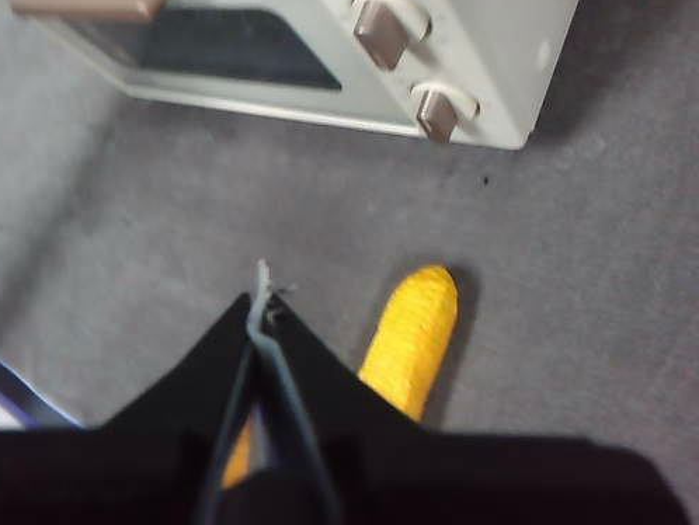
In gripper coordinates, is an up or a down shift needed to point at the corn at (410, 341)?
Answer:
down
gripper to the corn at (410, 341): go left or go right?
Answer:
right
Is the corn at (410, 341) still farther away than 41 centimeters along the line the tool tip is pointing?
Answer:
no
